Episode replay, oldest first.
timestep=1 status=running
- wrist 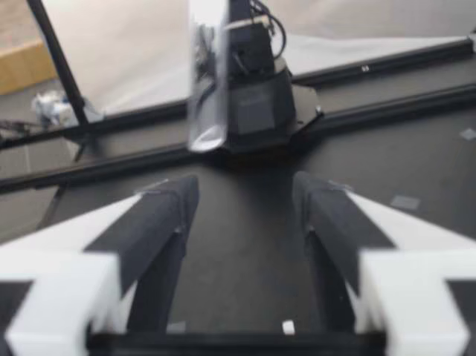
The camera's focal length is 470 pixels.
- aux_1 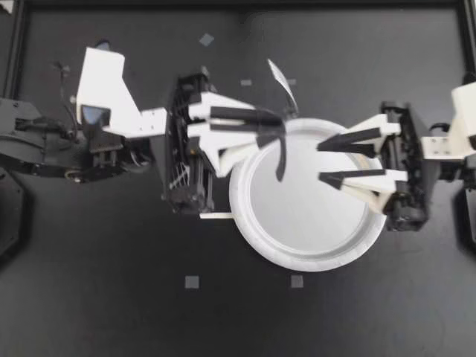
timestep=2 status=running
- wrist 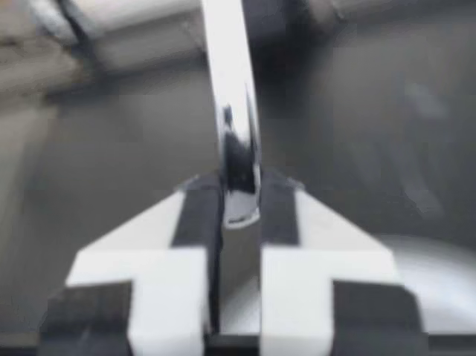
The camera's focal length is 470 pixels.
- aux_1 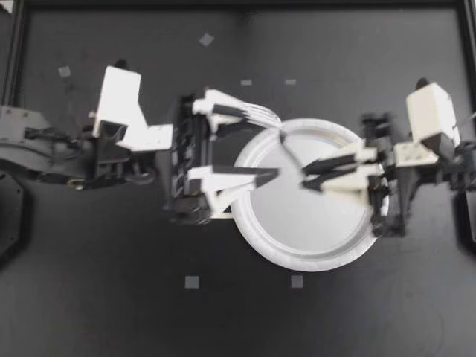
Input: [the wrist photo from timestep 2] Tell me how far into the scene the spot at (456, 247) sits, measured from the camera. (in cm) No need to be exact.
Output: approximately 35 cm
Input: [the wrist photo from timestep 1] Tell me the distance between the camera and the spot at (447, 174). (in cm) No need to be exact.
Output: approximately 56 cm
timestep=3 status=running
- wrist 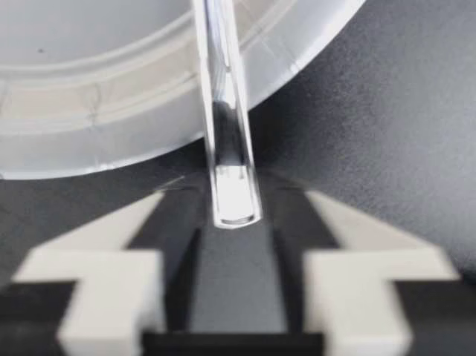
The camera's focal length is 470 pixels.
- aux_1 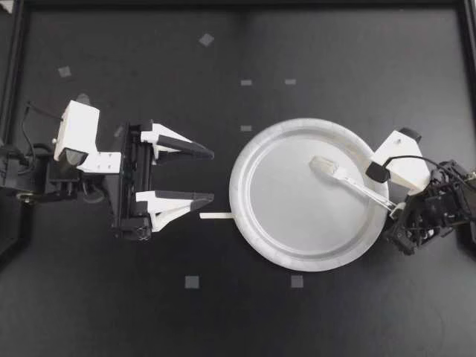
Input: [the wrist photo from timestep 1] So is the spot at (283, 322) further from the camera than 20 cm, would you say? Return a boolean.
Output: true
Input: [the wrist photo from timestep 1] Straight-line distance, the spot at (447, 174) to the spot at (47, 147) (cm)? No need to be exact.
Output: approximately 68 cm
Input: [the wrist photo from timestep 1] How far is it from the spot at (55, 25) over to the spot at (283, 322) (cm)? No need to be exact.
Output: approximately 70 cm
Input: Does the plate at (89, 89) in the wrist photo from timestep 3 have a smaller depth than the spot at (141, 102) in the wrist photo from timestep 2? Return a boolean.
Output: true
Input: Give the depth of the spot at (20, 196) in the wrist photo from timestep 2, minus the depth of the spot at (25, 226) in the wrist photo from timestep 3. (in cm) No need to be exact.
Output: 35 cm
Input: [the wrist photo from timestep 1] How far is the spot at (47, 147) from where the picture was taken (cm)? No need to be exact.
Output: approximately 88 cm
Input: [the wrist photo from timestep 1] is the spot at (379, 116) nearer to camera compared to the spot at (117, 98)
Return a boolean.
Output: true
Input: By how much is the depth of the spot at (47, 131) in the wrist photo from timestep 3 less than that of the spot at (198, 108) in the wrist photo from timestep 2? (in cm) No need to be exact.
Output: 40 cm
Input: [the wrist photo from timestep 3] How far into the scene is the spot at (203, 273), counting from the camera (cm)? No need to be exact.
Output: approximately 18 cm
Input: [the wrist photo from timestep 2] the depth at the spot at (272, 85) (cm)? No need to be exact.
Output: approximately 54 cm
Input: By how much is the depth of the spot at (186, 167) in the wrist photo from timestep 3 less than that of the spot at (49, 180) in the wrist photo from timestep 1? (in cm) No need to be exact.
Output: 59 cm
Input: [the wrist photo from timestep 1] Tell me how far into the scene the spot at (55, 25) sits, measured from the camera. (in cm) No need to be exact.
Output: approximately 86 cm
